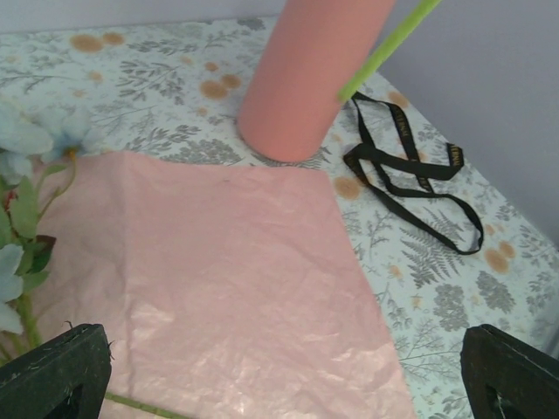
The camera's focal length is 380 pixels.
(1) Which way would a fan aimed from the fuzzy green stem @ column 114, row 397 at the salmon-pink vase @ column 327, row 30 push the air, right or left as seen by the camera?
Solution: right
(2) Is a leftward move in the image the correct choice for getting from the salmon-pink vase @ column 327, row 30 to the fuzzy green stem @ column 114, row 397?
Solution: yes
